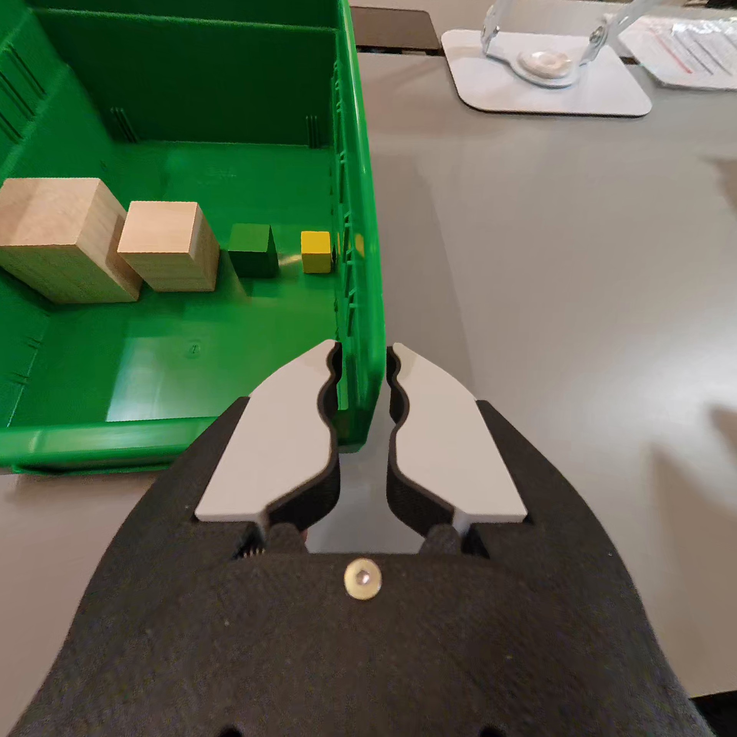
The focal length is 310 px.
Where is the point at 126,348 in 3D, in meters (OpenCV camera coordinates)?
(-0.151, -0.012, 0.193)

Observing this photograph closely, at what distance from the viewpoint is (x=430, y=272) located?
0.240m

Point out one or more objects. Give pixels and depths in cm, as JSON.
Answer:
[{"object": "small yellow cube", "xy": [316, 252], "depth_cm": 21.0}, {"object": "green plastic bin", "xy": [361, 247], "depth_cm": 12.5}, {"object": "green cube", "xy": [253, 251], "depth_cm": 20.0}]

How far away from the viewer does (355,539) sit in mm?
164

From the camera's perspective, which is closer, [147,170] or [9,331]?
[9,331]

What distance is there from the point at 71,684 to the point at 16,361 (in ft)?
0.700

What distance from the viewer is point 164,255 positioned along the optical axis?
7.05 inches

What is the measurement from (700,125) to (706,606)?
0.485 metres

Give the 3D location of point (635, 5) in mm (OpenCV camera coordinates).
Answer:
(278, -378, 322)

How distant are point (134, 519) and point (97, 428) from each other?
9.4 cm

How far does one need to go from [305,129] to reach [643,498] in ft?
1.210

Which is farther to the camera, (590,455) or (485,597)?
(590,455)

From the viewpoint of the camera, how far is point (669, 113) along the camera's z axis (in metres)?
0.357

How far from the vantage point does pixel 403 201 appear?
0.269m

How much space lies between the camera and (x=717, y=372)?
0.221m

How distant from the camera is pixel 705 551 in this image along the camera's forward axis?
174 mm

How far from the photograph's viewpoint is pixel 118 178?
0.247m

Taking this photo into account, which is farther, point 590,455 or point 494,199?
point 494,199
